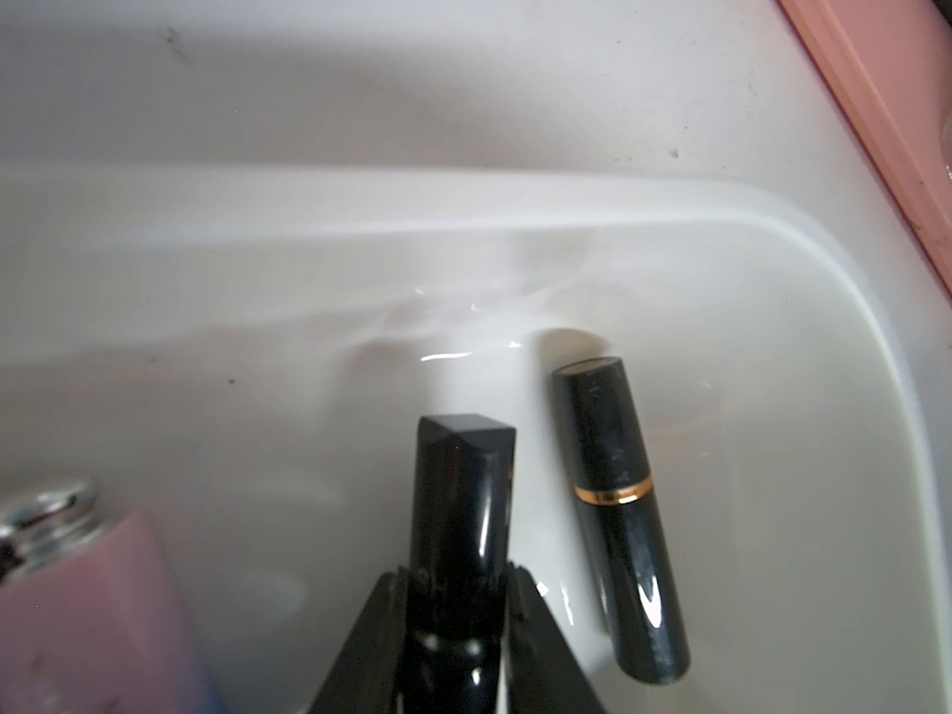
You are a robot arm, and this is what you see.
Prompt: Sorting detections by x ascending, would the pink tube at (x=81, y=631) come after or before an object sitting exactly at the image centre?
Response: before

Prompt: Project the centers of the black square-capped lipstick at (x=463, y=489) and the pink tube at (x=81, y=631) onto the image's horizontal axis. Which end of the resulting interval, right or left, comes from the pink tube at (x=81, y=631)?
Response: left

